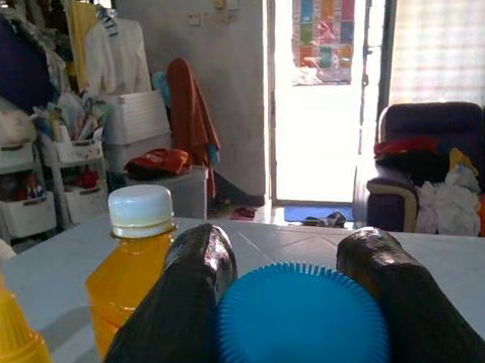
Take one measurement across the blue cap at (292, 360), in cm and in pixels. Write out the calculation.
Real size ≈ 2.6 cm
Opposite edges: (219, 360), (388, 360)
Size in pixels = 388 - 219 = 169 px
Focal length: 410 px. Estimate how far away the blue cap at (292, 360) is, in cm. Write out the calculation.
Depth = focal length × real size / size in pixels = 410 × 2.6 / 169 = 6.3 cm
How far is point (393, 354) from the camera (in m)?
0.064
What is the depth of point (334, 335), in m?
0.065
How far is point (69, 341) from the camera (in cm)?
41.3
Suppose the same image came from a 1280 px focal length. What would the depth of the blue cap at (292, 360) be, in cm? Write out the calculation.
Depth = focal length × real size / size in pixels = 1280 × 2.6 / 169 = 19.7 cm
